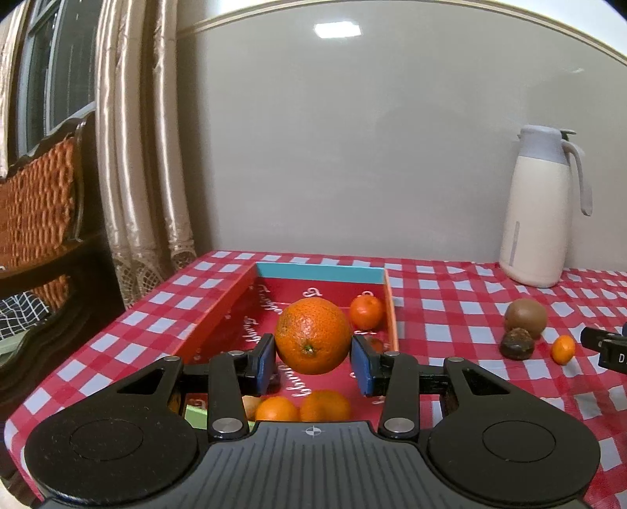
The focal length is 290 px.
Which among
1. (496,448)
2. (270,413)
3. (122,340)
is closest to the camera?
(496,448)

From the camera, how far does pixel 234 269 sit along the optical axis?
1.652 ft

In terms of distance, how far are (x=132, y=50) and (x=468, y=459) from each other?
28.19 inches

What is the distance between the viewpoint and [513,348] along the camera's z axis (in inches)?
9.79

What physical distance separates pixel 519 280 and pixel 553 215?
126 mm

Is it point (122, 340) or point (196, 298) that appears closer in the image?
point (122, 340)

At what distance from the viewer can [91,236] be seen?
548mm

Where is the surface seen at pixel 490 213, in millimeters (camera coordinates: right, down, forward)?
(342, -109, 490)

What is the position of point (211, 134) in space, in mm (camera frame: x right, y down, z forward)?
(-226, -297, 566)

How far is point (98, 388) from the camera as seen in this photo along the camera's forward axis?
0.22 m

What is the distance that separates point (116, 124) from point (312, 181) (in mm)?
434

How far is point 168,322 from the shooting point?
0.35m

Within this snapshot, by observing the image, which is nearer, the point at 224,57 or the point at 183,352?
the point at 183,352

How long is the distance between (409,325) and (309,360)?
9.53 inches

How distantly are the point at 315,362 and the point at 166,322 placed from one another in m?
0.30

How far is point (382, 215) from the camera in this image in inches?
21.65

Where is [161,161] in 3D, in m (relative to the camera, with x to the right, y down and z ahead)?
(-0.317, -0.225, 0.518)

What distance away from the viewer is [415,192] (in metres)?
0.52

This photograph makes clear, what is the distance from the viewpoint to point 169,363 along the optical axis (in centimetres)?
8.8

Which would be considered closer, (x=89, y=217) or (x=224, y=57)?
(x=224, y=57)

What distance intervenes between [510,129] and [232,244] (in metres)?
0.64

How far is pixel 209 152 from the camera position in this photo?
583 mm

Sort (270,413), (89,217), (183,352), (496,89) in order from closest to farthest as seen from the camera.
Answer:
(270,413)
(183,352)
(496,89)
(89,217)
